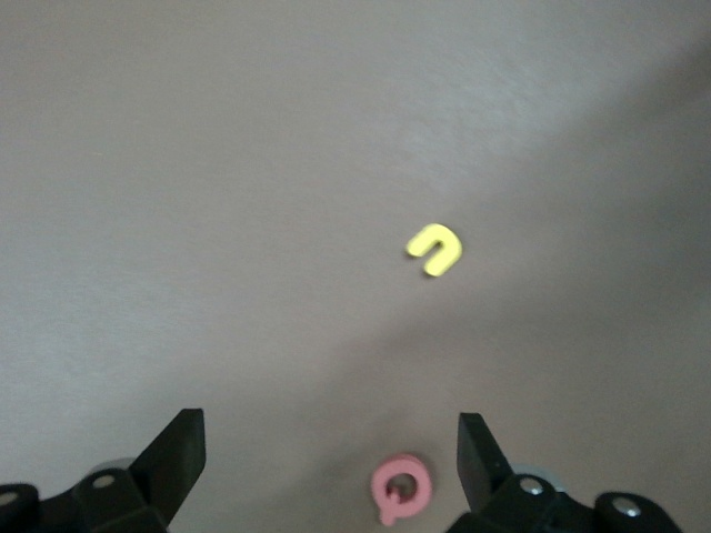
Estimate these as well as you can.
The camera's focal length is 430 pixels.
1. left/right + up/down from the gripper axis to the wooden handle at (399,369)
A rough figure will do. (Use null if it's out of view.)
null
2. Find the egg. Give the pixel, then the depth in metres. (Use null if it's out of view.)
null
